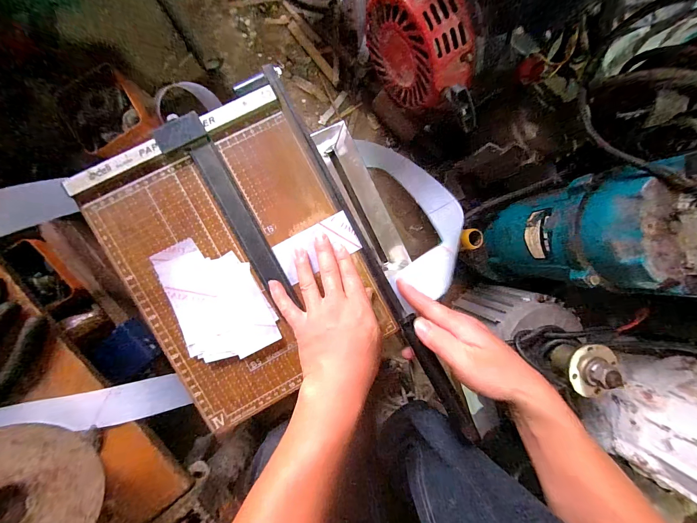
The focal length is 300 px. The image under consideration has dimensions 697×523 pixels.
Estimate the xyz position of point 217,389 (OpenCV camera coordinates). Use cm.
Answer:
(-15.1, 14.8, 34.5)

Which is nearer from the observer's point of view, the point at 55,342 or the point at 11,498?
the point at 11,498

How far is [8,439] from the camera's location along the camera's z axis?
237mm

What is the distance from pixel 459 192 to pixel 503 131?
0.142m

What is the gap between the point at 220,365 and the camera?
34.4 cm

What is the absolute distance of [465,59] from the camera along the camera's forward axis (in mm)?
375

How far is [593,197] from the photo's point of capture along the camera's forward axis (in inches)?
11.98

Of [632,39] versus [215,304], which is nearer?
[215,304]

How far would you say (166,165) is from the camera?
0.337m

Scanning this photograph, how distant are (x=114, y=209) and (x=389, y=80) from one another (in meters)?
0.418

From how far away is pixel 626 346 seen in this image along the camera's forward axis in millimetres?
466

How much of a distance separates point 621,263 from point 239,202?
1.270ft

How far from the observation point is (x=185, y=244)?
1.077ft

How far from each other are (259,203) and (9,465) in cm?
29.6

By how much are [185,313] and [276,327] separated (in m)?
0.103

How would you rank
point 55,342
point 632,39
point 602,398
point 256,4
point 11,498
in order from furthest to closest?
point 256,4
point 602,398
point 632,39
point 55,342
point 11,498

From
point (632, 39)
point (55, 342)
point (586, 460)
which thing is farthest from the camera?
point (632, 39)

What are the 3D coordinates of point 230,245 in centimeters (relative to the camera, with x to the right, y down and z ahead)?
(-13.5, -1.8, 34.3)

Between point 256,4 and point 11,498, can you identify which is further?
point 256,4

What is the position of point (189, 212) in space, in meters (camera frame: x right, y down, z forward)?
(-0.179, -0.055, 0.336)

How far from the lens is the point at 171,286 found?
1.093 ft

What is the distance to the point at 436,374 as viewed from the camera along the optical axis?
0.340m

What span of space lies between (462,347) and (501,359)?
0.037 meters
